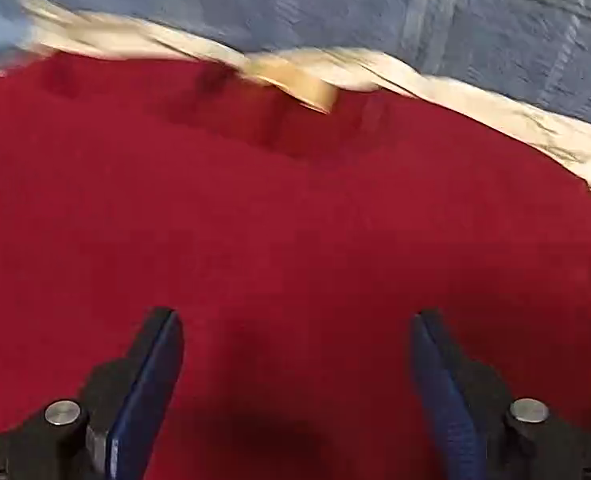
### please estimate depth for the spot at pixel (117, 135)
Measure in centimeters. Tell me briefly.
The spot at pixel (117, 135) has a depth from the camera of 20.1cm.

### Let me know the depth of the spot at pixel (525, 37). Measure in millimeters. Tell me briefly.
The distance from the camera to the spot at pixel (525, 37) is 228mm.

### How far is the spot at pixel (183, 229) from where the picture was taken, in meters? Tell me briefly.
From where the picture was taken, the spot at pixel (183, 229) is about 0.181m away.

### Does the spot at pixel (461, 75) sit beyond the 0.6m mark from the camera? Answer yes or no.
no

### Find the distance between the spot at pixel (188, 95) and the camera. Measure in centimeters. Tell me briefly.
The spot at pixel (188, 95) sits 23.5cm from the camera.

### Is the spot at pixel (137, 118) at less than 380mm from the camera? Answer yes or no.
yes

